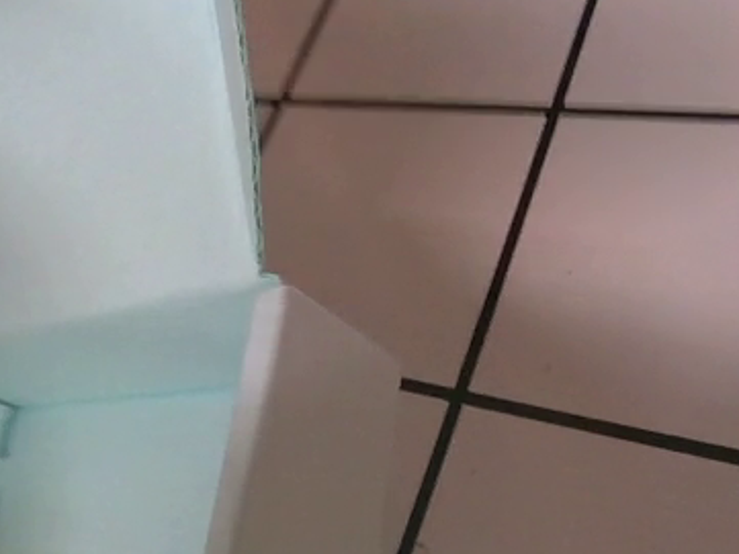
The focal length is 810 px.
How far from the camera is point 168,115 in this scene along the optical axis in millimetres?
153

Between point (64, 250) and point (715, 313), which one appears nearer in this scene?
point (64, 250)

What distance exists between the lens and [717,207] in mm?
233

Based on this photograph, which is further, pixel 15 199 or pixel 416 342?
pixel 416 342

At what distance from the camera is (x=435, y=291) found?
24.3 centimetres

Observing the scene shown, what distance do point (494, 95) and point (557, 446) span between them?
12.4cm

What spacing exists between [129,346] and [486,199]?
0.13 m

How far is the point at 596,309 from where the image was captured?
22.6 centimetres

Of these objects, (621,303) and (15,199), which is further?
(621,303)

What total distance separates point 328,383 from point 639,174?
0.465ft

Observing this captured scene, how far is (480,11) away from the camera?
0.989ft

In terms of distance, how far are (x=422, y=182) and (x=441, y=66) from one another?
0.164ft

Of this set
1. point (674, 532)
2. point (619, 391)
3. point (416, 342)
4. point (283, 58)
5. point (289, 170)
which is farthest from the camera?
point (283, 58)

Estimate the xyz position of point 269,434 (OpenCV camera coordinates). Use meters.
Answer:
(-0.016, 0.024, 0.123)

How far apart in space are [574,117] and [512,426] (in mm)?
103

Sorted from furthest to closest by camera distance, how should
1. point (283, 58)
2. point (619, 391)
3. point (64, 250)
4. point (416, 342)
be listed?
point (283, 58) > point (416, 342) > point (619, 391) > point (64, 250)

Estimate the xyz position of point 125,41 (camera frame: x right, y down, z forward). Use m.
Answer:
(-0.048, -0.046, 0.159)

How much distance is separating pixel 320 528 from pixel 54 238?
0.09 meters

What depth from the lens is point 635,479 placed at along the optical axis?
19.9 cm

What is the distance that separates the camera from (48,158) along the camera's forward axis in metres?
0.17

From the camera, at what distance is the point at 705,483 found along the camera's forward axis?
194mm

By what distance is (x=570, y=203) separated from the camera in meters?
0.25

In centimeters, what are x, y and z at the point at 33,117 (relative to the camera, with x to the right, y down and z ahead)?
(-7.4, -3.5, 17.4)
